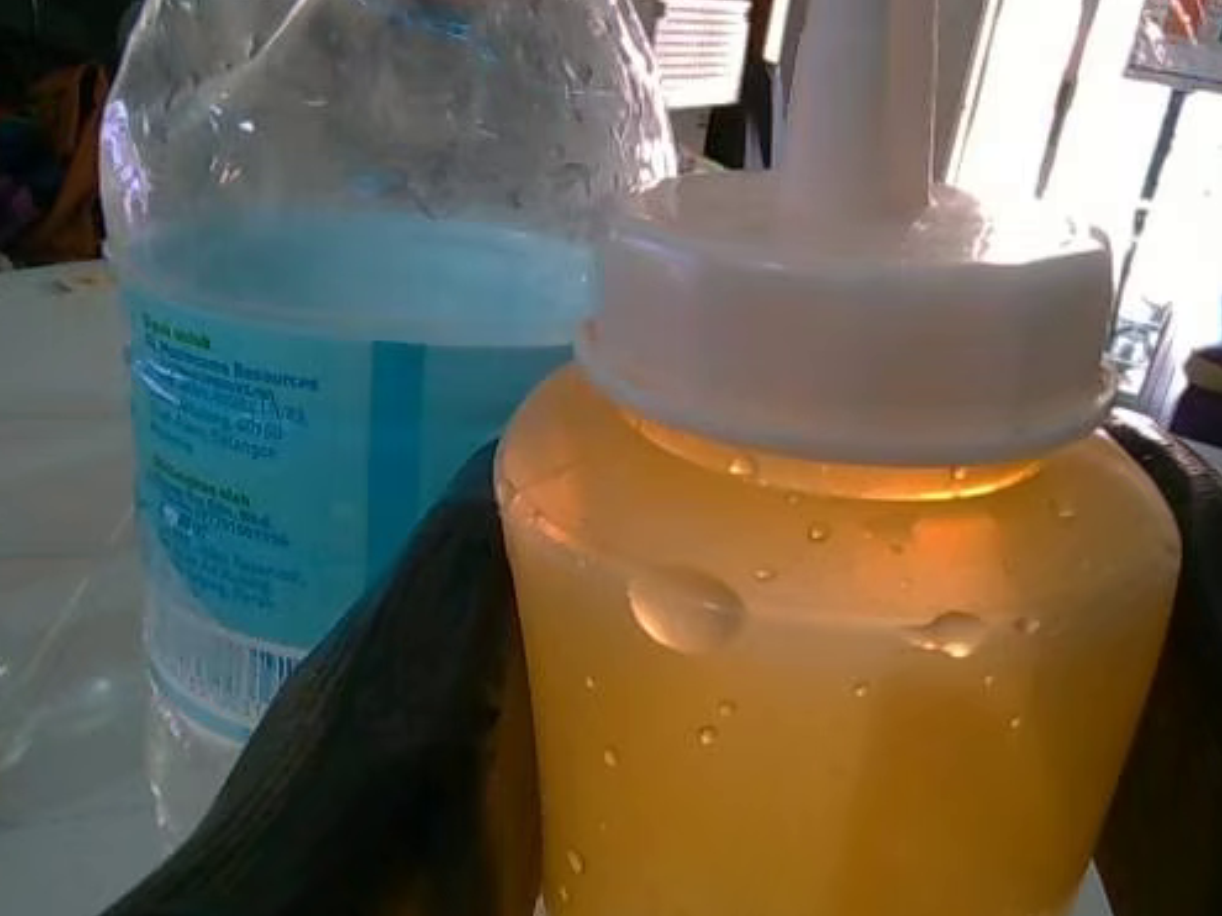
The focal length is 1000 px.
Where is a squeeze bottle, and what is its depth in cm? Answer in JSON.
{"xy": [847, 574], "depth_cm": 5.8}
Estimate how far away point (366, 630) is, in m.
0.063
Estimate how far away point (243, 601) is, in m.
0.113
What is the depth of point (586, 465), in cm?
6.8
